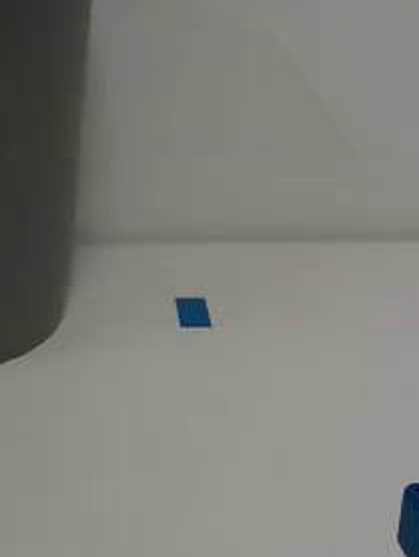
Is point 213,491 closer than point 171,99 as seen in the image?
Yes

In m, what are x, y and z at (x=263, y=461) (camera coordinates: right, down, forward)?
(0.024, 0.083, 0.361)

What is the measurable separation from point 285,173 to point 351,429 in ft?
0.782

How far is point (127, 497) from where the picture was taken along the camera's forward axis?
33.0cm

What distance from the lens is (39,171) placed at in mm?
379

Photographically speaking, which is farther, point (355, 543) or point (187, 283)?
point (187, 283)

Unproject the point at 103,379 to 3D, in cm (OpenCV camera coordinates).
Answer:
(-5.6, 5.3, 40.9)

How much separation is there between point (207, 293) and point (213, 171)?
0.101m

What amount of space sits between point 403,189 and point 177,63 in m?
0.195

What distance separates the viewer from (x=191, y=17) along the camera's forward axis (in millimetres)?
507

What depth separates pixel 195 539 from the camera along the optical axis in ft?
1.023

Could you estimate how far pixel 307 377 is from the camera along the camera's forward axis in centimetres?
42.8

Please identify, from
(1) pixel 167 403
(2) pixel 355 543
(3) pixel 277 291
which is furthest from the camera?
(3) pixel 277 291

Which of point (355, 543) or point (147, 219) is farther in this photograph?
point (147, 219)

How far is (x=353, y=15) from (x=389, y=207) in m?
0.146

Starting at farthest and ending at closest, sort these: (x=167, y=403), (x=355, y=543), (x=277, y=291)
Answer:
(x=277, y=291)
(x=167, y=403)
(x=355, y=543)

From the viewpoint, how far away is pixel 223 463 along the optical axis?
1.169 feet

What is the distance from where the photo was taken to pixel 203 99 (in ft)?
1.758

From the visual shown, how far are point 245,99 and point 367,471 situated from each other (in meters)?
0.280

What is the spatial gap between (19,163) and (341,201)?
293mm

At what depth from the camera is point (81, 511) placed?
1.048 feet

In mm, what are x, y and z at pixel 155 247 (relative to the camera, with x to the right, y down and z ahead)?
(-40, -23, 570)

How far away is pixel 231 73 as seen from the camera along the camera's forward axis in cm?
53.1
